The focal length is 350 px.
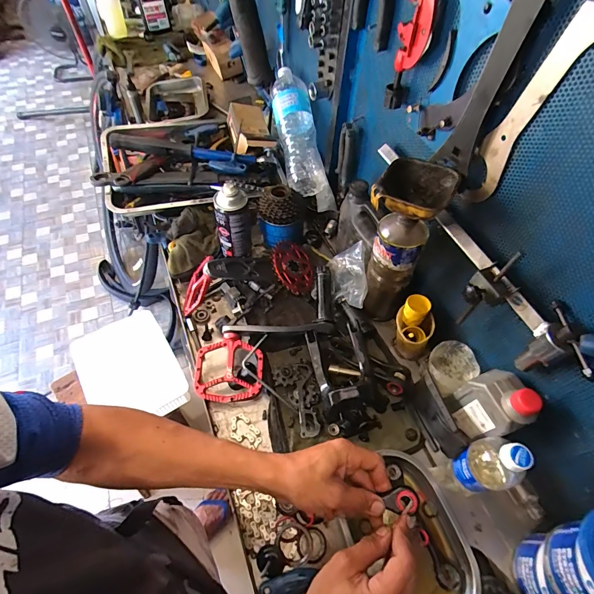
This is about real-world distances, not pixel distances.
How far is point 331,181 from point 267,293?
32.7cm

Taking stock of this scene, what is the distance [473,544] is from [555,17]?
0.642 meters

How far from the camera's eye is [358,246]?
0.646 meters

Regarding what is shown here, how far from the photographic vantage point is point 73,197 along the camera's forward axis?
2.137m

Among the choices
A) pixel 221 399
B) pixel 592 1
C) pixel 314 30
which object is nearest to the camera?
pixel 592 1

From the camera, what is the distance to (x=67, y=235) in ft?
6.570

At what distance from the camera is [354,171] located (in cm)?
73.3

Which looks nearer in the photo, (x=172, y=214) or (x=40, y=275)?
(x=172, y=214)

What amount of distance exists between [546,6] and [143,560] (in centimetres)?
64.7

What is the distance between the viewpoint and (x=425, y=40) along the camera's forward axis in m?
0.449

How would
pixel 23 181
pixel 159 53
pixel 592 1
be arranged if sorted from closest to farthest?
pixel 592 1 → pixel 159 53 → pixel 23 181

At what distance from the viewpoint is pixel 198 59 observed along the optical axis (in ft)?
4.601

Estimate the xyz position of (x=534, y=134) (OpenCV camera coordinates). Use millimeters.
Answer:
(260, -178, 382)

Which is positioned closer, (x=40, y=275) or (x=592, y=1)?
(x=592, y=1)

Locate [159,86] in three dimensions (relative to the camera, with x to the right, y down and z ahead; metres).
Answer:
(-0.458, -0.703, 1.166)

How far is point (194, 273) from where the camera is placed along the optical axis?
2.372 ft

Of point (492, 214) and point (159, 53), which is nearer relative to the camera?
point (492, 214)

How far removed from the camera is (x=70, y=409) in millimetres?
370

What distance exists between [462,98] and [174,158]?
0.618m

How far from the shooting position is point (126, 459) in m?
0.371

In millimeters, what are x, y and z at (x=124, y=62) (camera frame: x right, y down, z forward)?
(-657, -895, 1332)

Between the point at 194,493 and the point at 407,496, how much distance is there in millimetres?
1114
